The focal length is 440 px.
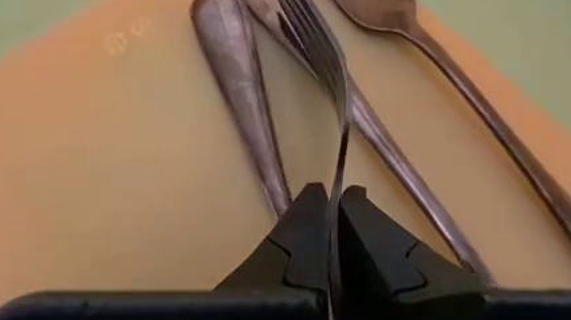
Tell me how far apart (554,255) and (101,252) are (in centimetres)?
14.2

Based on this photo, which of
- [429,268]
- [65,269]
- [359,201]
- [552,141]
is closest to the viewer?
[429,268]

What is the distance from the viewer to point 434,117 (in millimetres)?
154

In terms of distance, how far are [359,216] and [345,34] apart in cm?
9.4

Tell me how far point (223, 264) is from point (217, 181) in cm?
2.6

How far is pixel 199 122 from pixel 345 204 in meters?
0.072

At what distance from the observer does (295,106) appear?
0.474 ft

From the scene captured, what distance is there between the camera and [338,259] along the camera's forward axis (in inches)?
3.55

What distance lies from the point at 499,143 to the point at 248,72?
9.1 cm

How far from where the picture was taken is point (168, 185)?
139 mm

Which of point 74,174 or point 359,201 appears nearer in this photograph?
point 359,201

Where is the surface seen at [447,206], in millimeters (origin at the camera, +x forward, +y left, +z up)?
(142, -52, -15)

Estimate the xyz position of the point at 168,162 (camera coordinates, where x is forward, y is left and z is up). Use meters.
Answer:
(0.141, 0.038, -0.001)

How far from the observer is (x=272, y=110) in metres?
0.144

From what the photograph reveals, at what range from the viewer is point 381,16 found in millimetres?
154

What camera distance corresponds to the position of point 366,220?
0.276 ft

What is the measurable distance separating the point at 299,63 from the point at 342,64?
0.055ft

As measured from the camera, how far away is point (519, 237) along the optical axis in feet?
0.465

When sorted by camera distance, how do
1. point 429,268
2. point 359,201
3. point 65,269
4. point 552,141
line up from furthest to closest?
point 552,141
point 65,269
point 359,201
point 429,268

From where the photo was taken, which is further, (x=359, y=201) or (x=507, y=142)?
(x=507, y=142)

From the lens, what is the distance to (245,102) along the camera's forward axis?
13.9 cm

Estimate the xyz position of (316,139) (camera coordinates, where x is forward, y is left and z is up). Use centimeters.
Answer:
(14.1, -1.0, 0.7)

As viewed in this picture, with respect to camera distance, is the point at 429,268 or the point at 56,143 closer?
the point at 429,268
